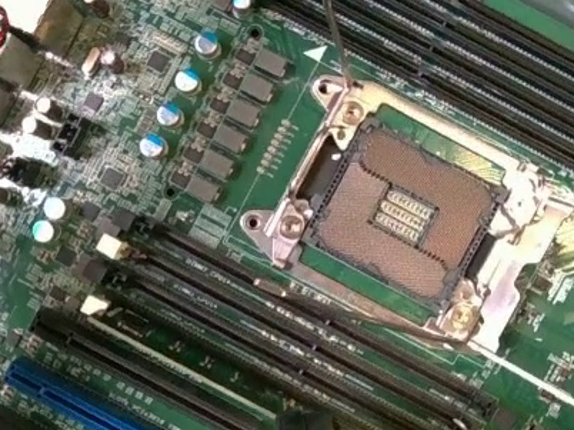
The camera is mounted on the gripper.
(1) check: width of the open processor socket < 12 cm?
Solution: Yep.
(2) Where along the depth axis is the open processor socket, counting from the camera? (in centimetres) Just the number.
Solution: 20.7
